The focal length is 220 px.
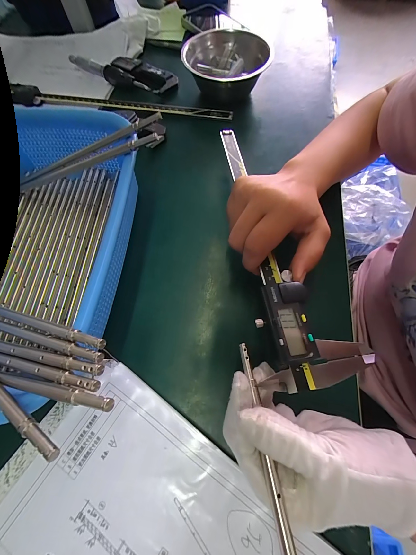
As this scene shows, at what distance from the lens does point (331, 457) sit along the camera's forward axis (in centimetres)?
12.1

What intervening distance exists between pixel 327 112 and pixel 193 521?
50.3 cm

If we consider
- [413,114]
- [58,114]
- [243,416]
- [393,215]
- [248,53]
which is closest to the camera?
[243,416]

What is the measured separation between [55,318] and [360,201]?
702mm

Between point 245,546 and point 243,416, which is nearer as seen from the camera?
point 243,416

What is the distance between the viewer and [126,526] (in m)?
0.167

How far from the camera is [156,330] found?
223 mm

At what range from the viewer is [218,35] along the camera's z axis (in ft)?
1.048

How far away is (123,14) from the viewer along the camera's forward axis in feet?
1.260

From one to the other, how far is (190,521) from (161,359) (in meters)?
0.118

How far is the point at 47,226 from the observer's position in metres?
0.258

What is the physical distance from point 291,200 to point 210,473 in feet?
0.721

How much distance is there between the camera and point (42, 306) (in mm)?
219

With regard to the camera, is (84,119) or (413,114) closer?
(413,114)

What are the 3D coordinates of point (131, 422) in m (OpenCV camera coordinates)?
(-0.066, 0.125, 0.191)

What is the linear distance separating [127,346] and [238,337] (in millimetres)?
109

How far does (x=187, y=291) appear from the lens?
23.9 centimetres

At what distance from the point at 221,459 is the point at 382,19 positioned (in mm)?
2578

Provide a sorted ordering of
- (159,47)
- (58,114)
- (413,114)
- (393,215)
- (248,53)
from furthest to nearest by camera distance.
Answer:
1. (393,215)
2. (159,47)
3. (248,53)
4. (58,114)
5. (413,114)

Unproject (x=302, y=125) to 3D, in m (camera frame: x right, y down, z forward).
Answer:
(0.142, -0.228, 0.333)

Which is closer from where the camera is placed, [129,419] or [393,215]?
[129,419]

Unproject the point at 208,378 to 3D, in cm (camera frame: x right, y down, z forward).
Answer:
(0.0, 9.4, 20.8)

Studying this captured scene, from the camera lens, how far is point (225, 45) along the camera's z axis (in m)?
0.337
